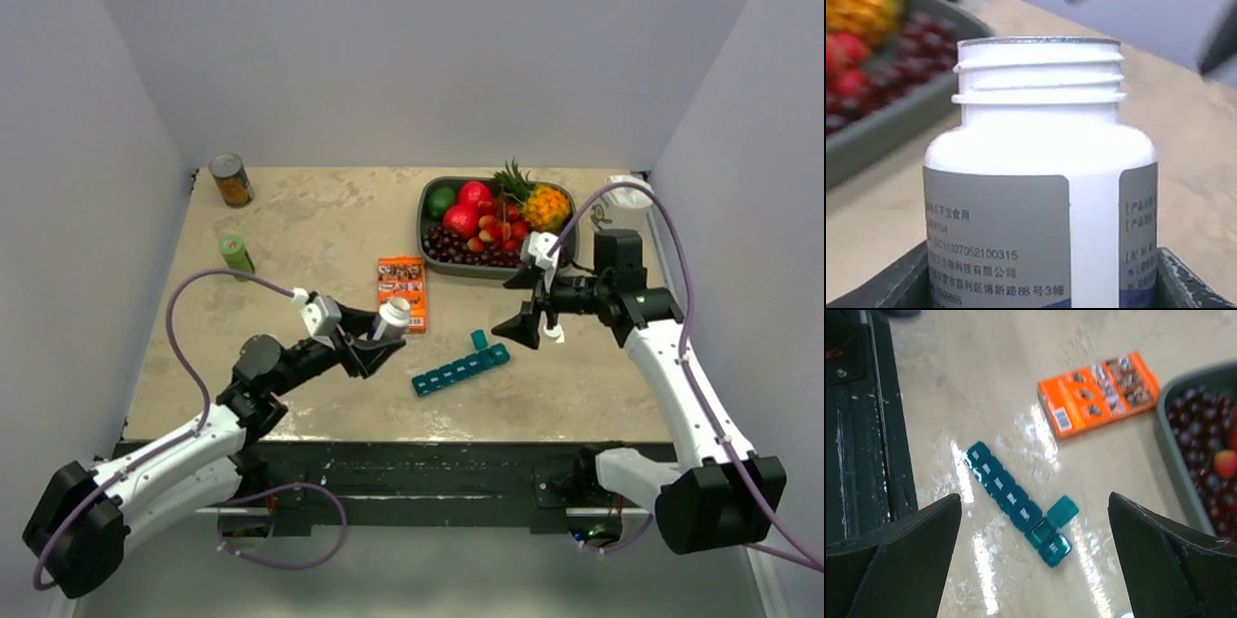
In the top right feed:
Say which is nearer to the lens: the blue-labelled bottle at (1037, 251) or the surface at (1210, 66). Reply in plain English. In the comparison between the blue-labelled bottle at (1037, 251) and the surface at (1210, 66), the closer to the camera is the blue-labelled bottle at (1037, 251).
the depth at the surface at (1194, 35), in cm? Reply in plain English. The surface at (1194, 35) has a depth from the camera of 74.5 centimetres.
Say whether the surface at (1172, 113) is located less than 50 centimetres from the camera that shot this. no
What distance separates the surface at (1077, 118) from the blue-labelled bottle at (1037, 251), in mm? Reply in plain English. The real-world distance between the surface at (1077, 118) and the blue-labelled bottle at (1037, 251) is approximately 26 millimetres.
